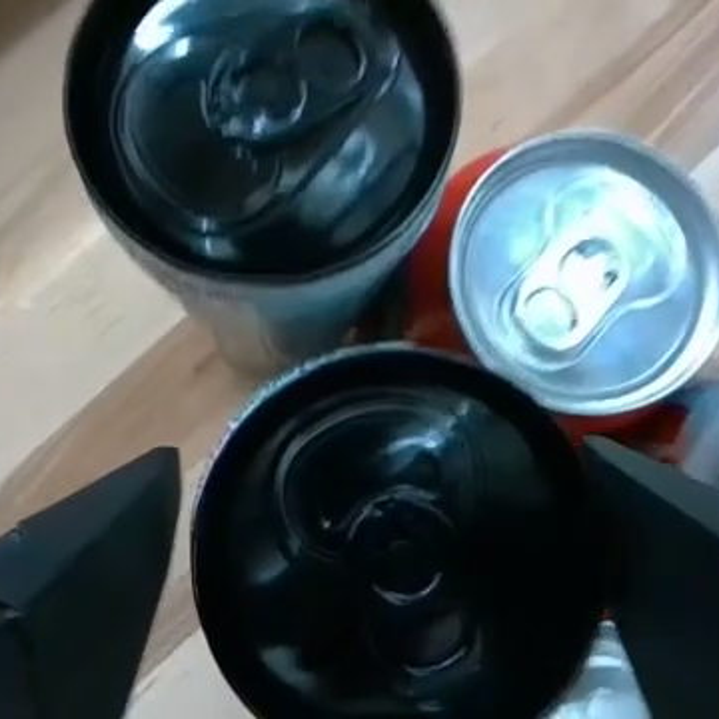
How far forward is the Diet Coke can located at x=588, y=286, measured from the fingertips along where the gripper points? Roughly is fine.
About 2 cm.
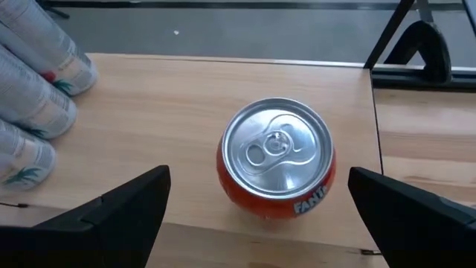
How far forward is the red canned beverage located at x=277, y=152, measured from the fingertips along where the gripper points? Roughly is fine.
About 5 cm.
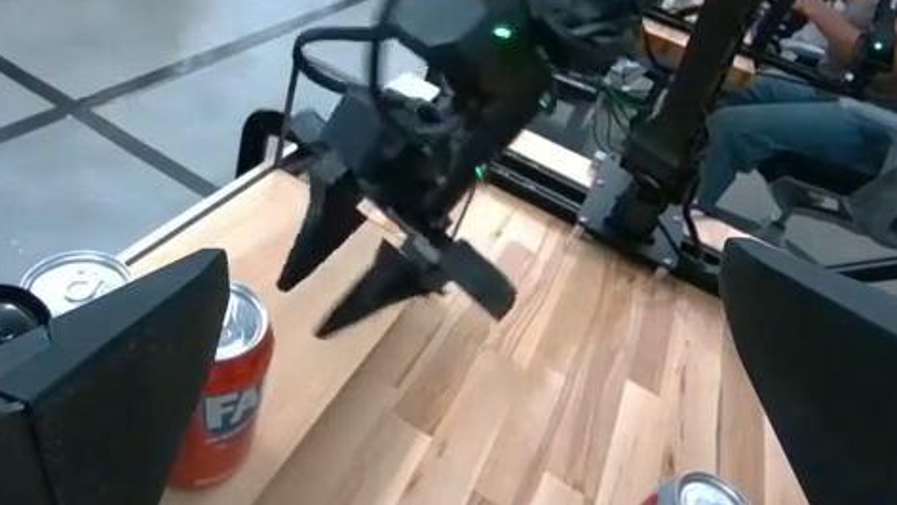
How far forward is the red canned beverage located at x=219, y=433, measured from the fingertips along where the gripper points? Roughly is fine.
About 16 cm.
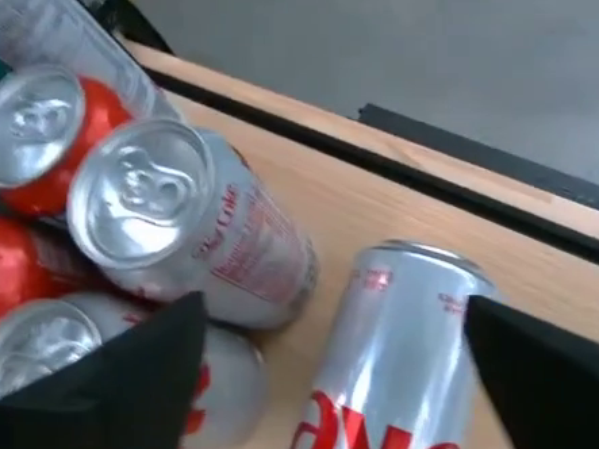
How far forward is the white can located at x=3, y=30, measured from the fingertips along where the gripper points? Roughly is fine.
About 10 cm.
